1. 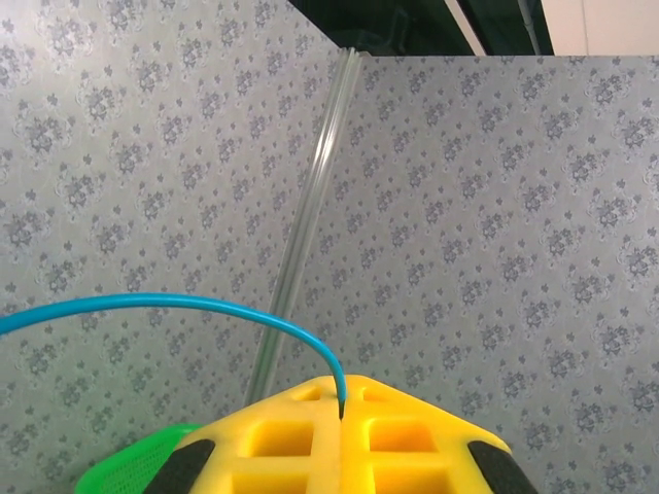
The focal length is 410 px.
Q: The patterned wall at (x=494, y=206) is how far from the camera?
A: That's 74.3 cm.
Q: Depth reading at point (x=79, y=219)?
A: The camera is 59.0 cm from point (x=79, y=219).
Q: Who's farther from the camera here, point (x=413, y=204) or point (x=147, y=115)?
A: Point (x=413, y=204) lies farther out.
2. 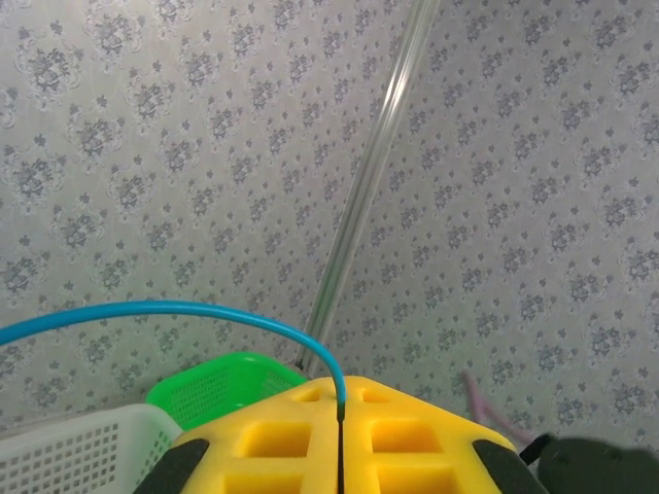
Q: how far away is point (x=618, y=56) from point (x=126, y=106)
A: roughly 73.2 cm
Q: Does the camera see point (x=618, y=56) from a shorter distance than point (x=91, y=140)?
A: No.
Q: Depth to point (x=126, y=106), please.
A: It's roughly 53.4 cm from the lens.
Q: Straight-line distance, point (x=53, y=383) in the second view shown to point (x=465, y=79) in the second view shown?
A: 88.2 cm
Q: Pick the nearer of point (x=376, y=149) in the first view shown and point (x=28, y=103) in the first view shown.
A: The closer one is point (x=28, y=103) in the first view shown.
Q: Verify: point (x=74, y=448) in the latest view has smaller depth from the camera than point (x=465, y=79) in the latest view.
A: Yes.
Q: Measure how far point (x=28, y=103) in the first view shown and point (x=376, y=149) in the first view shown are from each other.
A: Estimated: 62.0 cm.
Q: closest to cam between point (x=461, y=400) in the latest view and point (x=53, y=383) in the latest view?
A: That would be point (x=53, y=383) in the latest view.
